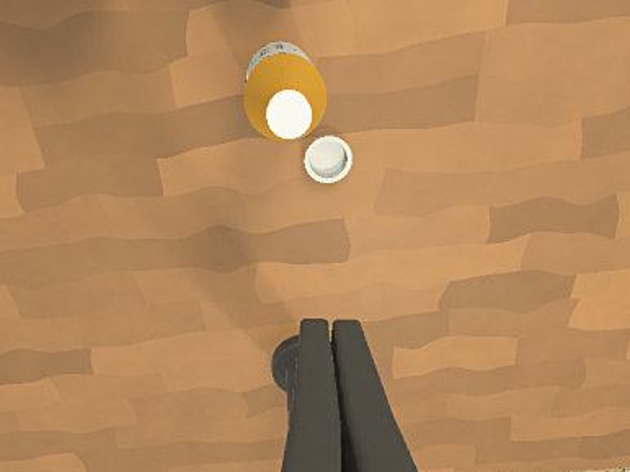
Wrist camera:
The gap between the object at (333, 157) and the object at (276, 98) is 0.041 m.
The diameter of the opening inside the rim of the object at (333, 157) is 0.041 m.
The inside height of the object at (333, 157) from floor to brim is 0.013 m.
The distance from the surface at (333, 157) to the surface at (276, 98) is 0.232 m.
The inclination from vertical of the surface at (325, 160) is 90 degrees.
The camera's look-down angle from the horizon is 65 degrees.
